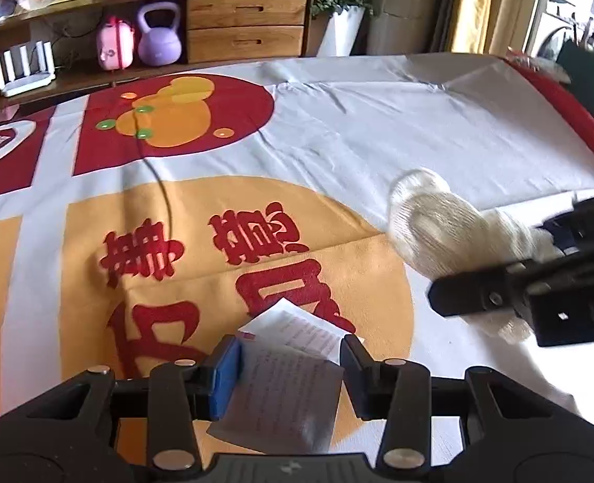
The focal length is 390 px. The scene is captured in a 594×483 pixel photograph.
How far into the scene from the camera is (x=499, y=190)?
33.2cm

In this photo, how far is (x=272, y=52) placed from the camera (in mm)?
1515

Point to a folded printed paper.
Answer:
[287,388]

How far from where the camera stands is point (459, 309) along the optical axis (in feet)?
0.44

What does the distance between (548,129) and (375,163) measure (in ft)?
0.99

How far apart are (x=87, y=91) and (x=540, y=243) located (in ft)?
5.81

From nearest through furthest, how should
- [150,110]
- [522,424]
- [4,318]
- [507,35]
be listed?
1. [522,424]
2. [4,318]
3. [150,110]
4. [507,35]

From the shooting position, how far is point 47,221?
0.799 feet

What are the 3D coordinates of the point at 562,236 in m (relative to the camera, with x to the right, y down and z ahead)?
(0.134, -0.003, 0.165)

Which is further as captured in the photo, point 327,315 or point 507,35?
point 507,35

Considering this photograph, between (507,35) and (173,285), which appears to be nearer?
(173,285)

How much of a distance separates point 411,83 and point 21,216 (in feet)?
1.65

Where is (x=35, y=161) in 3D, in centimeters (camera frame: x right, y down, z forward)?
(-24.2, -7.6, 30.0)

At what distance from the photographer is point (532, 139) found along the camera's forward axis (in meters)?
0.43

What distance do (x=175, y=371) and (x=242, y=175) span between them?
0.23m

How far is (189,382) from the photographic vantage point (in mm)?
100

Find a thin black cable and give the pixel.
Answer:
[165,194]

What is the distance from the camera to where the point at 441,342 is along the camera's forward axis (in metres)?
0.20

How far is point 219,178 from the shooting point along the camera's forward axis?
11.69 inches
